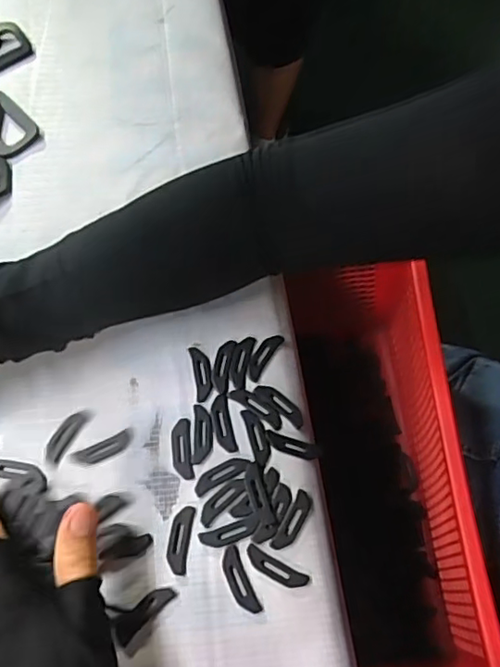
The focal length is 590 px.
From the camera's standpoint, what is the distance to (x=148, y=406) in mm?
344

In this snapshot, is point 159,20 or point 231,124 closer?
point 231,124

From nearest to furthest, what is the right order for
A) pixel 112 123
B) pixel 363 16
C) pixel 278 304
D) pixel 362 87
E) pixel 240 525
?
pixel 240 525 → pixel 278 304 → pixel 112 123 → pixel 363 16 → pixel 362 87

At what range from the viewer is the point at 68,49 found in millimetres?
482

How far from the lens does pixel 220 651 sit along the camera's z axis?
0.286m

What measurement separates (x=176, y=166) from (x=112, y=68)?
0.118 metres

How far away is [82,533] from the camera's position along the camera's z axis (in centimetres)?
26.6

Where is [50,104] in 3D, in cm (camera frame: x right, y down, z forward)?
(-15.4, -17.6, 45.2)

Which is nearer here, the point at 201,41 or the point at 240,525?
the point at 240,525

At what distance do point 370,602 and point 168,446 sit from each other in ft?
0.829

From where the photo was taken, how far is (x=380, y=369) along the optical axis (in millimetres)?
547

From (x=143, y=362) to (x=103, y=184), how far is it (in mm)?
143

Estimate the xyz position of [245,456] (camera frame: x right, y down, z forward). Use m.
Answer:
(-0.002, 0.070, 0.332)

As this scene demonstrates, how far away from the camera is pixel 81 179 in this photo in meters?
0.419

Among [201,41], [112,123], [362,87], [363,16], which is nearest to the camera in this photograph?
[112,123]

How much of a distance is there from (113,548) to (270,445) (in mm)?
103

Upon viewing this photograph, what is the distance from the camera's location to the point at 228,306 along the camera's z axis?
0.379m

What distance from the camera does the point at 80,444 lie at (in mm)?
329

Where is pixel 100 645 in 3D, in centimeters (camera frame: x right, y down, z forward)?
(-6.4, 13.4, 24.3)

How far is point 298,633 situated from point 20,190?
333 mm

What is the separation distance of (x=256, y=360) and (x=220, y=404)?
3.6cm

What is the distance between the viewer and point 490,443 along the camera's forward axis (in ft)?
1.603

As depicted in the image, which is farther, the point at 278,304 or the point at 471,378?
the point at 471,378
